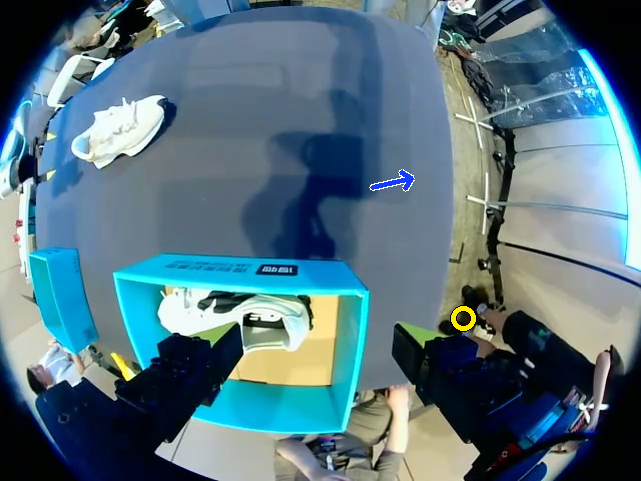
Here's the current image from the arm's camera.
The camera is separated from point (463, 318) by 136 cm.
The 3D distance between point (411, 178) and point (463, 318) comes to 158 cm.
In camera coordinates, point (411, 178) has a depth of 36 cm.
